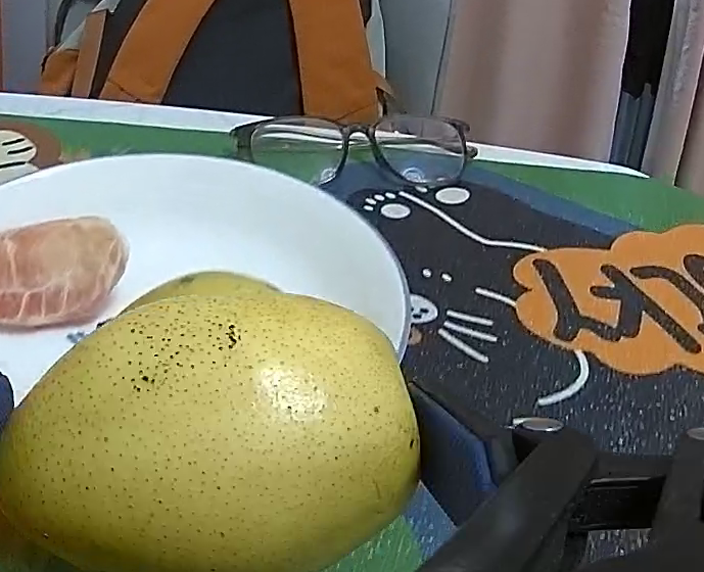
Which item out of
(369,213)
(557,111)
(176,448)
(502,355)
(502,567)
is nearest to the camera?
(502,567)

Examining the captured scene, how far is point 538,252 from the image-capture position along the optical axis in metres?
0.379

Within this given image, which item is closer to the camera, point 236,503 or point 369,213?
point 236,503

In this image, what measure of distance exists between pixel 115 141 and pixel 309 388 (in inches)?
14.84

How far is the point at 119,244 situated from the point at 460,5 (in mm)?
1294

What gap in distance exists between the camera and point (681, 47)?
56.28 inches

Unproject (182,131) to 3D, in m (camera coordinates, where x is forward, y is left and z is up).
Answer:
(0.463, 0.106, 0.097)

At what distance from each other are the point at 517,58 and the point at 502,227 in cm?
119.4

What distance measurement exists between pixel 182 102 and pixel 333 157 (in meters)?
0.296

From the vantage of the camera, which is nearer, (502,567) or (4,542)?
(502,567)

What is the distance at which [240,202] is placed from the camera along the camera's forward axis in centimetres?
34.0

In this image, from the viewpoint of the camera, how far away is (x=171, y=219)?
13.35 inches

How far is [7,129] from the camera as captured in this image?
1.481 ft

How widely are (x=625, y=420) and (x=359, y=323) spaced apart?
20.1 cm

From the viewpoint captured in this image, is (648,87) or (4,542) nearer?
(4,542)

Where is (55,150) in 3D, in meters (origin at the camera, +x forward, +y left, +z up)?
(0.432, 0.179, 0.081)

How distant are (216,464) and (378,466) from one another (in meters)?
0.025

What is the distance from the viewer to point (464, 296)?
1.144ft

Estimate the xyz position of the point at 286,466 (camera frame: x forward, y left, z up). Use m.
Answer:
(0.107, 0.009, -0.026)

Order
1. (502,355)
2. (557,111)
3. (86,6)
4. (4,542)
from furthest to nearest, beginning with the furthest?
(557,111) → (86,6) → (502,355) → (4,542)

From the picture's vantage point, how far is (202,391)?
107mm

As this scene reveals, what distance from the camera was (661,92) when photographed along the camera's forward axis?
5.030 feet

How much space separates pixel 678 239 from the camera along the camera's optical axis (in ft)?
1.307
